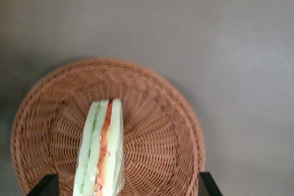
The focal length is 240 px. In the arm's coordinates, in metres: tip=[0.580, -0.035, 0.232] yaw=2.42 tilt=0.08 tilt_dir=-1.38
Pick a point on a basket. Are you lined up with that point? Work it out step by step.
Basket: at (159, 131)
Where the gripper would land: (160, 116)
Offset right in the picture ≈ -0.002 m
Offset up in the picture ≈ -0.026 m
Picture right, in the arm's axes = (cos(yaw), sin(yaw)) = (cos(2.42), sin(2.42)) = (-0.751, 0.661)
Picture up, in the arm's axes = (-sin(yaw), cos(yaw)) = (-0.661, -0.751)
Move = offset right × picture right + offset up × picture up = -0.002 × (-0.751, 0.661) + (-0.026) × (-0.661, -0.751) = (0.019, 0.018) m
Target = tip + move = (0.580, -0.035) + (0.019, 0.018) = (0.599, -0.017) m
Distance to move = √(0.019² + 0.018²) = 0.026 m
Lined up (within 0.02 m)? 0.026 ≥ 0.02, so no
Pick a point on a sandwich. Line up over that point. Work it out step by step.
Sandwich: at (100, 153)
Where the gripper would land: (160, 116)
Offset right in the picture ≈ -0.076 m
Offset up in the picture ≈ -0.036 m
Picture right, in the arm's axes = (cos(yaw), sin(yaw)) = (cos(2.42), sin(2.42)) = (-0.751, 0.661)
Picture up, in the arm's axes = (-sin(yaw), cos(yaw)) = (-0.661, -0.751)
Move = offset right × picture right + offset up × picture up = -0.076 × (-0.751, 0.661) + (-0.036) × (-0.661, -0.751) = (0.081, -0.023) m
Target = tip + move = (0.580, -0.035) + (0.081, -0.023) = (0.661, -0.058) m
Distance to move = √(0.081² + (-0.023)²) = 0.084 m
Lined up already (within 0.02 m)? 0.084 ≥ 0.02, so no
